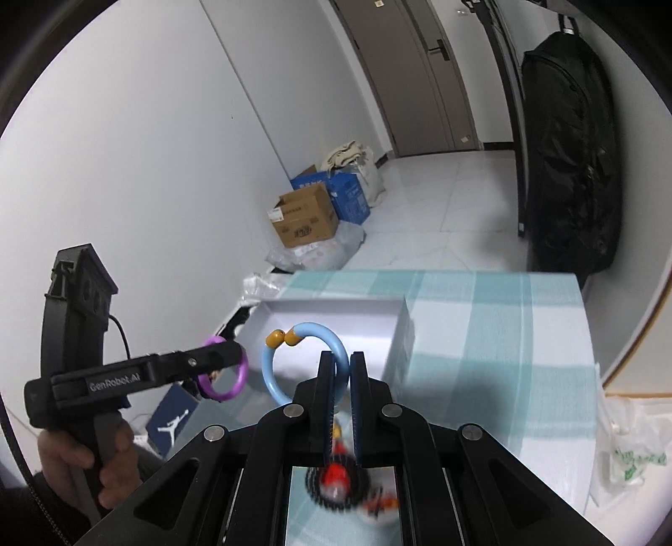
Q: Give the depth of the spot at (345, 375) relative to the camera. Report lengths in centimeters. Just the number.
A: 11.5
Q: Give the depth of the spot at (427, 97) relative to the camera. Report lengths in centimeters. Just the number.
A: 169.8
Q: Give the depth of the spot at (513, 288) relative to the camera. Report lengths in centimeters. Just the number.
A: 25.8
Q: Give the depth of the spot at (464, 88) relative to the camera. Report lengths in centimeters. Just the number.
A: 147.3
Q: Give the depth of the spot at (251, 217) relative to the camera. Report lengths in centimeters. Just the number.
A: 113.1
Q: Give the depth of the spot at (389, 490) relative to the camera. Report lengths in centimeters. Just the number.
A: 15.9
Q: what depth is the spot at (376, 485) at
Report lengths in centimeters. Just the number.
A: 16.6
